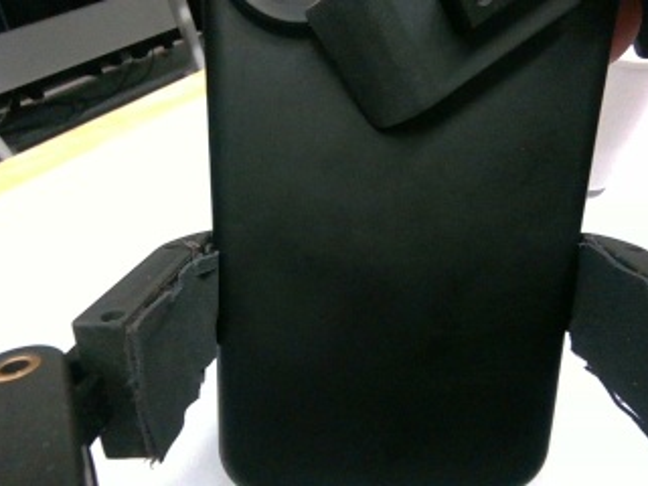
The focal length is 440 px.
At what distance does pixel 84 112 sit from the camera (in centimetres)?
180.4

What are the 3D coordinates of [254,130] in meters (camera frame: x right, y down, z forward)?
(-0.012, -0.020, 0.079)

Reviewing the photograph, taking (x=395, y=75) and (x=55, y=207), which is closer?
(x=395, y=75)

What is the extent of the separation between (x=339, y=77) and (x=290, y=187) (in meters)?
0.021

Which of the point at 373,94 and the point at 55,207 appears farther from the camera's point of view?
the point at 55,207

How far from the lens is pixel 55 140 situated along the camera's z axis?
456mm

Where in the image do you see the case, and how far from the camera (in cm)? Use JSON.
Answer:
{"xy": [391, 252], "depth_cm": 8.3}

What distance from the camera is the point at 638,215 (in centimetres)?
26.4

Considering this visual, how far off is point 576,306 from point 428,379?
3.3cm

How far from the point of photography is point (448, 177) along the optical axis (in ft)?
0.260

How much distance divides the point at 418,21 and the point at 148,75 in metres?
2.183

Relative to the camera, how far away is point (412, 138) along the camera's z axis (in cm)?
7.8

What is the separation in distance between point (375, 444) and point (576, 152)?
6.9 centimetres

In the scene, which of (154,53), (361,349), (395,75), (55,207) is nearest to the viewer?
(395,75)

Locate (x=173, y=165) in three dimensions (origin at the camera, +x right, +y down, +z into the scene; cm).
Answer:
(-12.1, -6.3, 36.2)

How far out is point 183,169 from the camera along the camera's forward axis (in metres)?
0.356

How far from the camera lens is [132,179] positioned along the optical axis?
0.354 m

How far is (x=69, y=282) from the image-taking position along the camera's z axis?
28.4cm
